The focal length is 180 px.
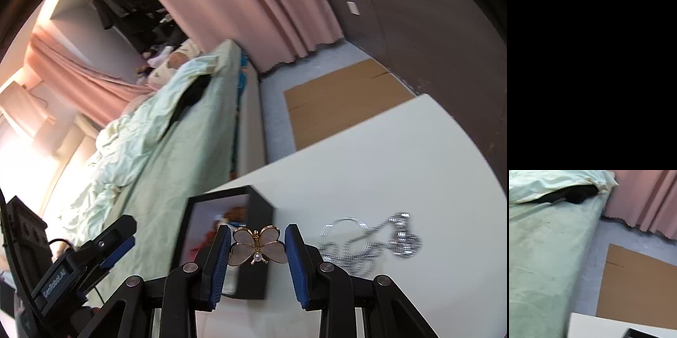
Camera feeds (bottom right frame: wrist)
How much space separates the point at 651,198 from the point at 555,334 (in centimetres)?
141.6

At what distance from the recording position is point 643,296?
96.0 centimetres

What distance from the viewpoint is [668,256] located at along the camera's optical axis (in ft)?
4.67

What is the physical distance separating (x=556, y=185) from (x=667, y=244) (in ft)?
4.24

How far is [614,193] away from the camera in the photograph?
1470 mm

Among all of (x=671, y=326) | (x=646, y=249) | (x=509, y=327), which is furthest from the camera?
(x=646, y=249)

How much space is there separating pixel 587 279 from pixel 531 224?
0.58 meters

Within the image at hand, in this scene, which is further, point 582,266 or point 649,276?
point 649,276

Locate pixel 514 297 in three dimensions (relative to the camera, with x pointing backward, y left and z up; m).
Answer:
(-0.261, 0.126, -0.057)

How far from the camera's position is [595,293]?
0.91 meters

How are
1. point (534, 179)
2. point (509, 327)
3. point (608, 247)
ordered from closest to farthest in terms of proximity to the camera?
point (509, 327) → point (534, 179) → point (608, 247)

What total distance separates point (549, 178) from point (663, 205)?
1105mm

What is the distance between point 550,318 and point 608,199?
4.545 feet

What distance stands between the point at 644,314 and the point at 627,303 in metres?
0.11

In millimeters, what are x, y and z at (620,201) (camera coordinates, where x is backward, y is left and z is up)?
(-1500, -204, 451)

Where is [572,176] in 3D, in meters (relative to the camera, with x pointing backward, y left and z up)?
(-0.624, 0.090, 0.287)

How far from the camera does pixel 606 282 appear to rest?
99.1 centimetres

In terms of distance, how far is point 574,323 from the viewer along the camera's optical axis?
0.24m

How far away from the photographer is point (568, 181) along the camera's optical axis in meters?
0.61

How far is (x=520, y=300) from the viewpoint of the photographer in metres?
0.26

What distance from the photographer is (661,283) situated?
109.7 centimetres

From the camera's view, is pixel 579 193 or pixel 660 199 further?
pixel 660 199
